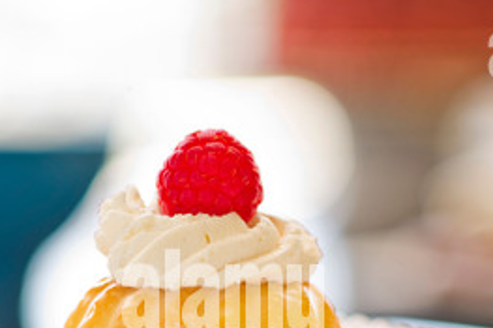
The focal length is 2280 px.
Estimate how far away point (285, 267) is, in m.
0.41
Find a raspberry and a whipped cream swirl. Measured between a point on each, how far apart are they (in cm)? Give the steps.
Raspberry: pixel (210, 177), depth ≈ 41.3 cm
Whipped cream swirl: pixel (199, 246), depth ≈ 40.9 cm
Gap in the image plane ≈ 1.3 cm
Depth gap = 41.3 - 40.9 = 0.4 cm
Total distance = √(gap in the image plane² + depth gap²) = √(1.3² + 0.4²) = 1.4 cm
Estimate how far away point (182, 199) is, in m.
0.42
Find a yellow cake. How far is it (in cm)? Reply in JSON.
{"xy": [195, 282], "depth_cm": 40.6}
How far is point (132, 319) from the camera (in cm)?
40.7
